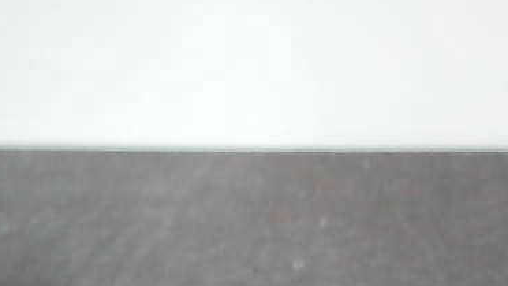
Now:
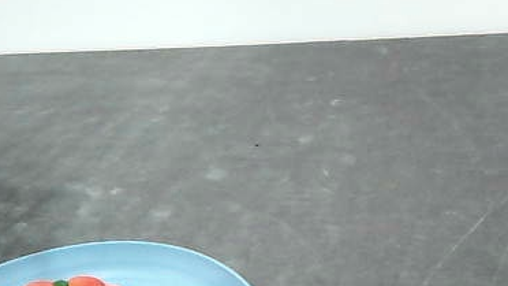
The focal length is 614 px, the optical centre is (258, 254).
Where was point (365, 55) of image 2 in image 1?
[350, 169]
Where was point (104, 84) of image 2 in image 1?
[112, 190]
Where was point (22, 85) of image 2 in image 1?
[35, 188]
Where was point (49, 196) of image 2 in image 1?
out of view
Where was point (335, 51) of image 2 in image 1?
[322, 162]
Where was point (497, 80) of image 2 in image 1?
[467, 206]
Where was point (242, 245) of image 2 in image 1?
out of view
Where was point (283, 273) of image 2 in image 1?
out of view
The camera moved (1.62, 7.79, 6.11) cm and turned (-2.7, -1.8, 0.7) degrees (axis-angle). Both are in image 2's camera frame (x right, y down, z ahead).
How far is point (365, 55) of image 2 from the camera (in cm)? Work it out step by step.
Same point in image 1: (350, 169)
Lens distortion: small
Corrected for the turn = (350, 169) rotated by (2.7, 1.8, -0.7) degrees = (369, 138)
Disparity in y = 138 − 55 = 83 px
Pixels from centre = 138 − 254 = -116 px
Depth = (focal length × move down − pixels from centre × move ahead) / disparity = (614 × 7.79 − (-116) × 6.11) / 83 = (4783.06 − (-708.76)) / 83 = 5491.82 / 83 = 66.2 cm
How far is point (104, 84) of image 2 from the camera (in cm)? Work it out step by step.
Same point in image 1: (112, 190)
Lens distortion: small
Corrected for the turn = (112, 190) rotated by (2.7, 1.8, -0.7) degrees = (130, 163)
Disparity in y = 163 − 84 = 79 px
Pixels from centre = 163 − 254 = -91 px
Depth = (focal length × move down − pixels from centre × move ahead) / disparity = (614 × 7.79 − (-91) × 6.11) / 79 = (4783.06 − (-556.01)) / 79 = 5339.07 / 79 = 67.6 cm
